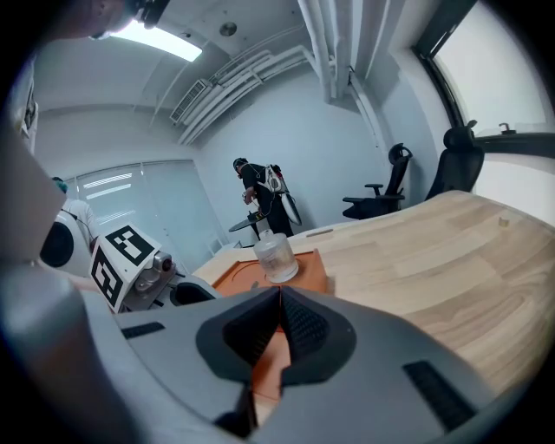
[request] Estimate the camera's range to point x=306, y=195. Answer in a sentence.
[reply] Along the camera's viewing axis, point x=306, y=195 is 6.6 feet out.
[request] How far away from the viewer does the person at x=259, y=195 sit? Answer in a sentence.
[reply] The person at x=259, y=195 lies at roughly 4.5 feet from the camera.
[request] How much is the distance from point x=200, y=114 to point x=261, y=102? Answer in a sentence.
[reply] The actual distance between point x=200, y=114 and point x=261, y=102 is close to 3.4 feet.
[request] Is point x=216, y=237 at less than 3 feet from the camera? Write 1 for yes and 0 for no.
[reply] 0
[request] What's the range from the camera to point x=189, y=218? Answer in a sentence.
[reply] The picture puts point x=189, y=218 at a depth of 6.9 feet.
